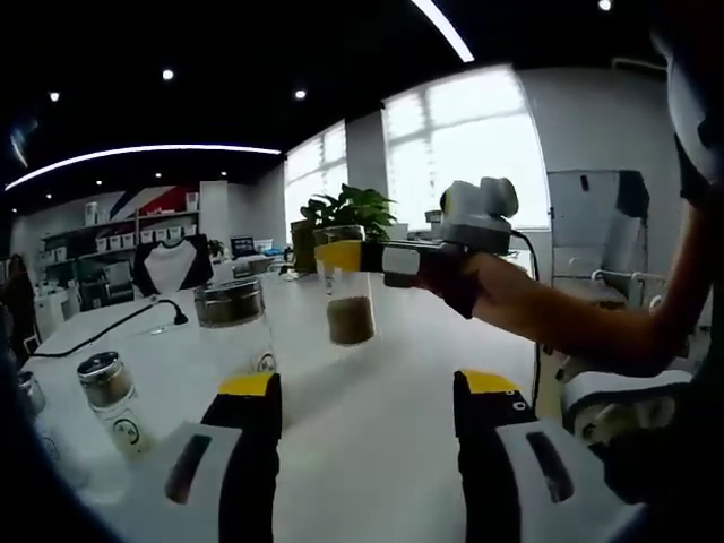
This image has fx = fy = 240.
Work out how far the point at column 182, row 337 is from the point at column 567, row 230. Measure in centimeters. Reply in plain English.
Straight-line distance, the point at column 182, row 337 to the point at column 567, row 230: 211.0 centimeters.
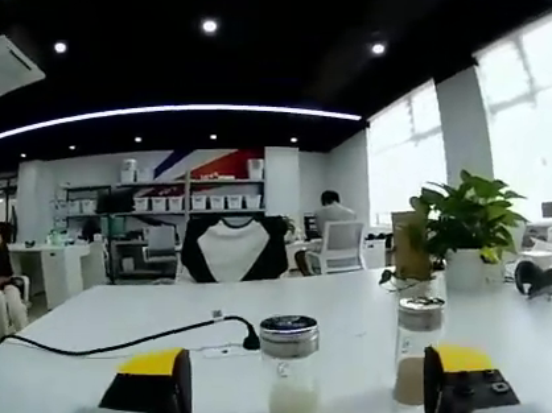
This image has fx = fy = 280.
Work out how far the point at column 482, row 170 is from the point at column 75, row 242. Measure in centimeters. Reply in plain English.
Straight-line distance, the point at column 482, row 170 to the point at column 75, row 242: 494.9 centimeters.
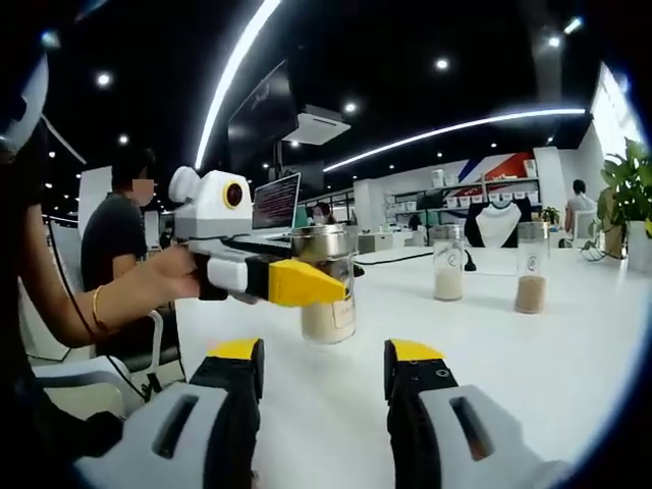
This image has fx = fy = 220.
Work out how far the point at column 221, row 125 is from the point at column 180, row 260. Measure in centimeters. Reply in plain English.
Straight-line distance, the point at column 221, row 125 to the point at column 180, row 260: 397.2 centimeters.
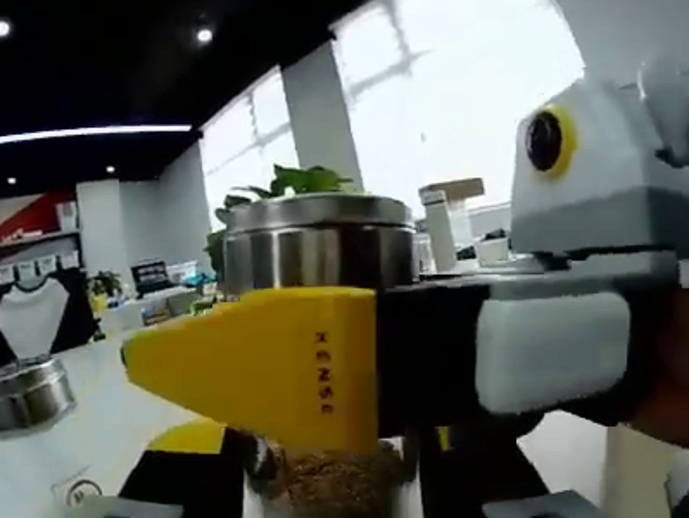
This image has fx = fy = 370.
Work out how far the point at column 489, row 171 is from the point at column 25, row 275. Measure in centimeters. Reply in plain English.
Straight-line distance, the point at column 489, row 171 to the point at column 25, row 275: 504.6 centimeters.
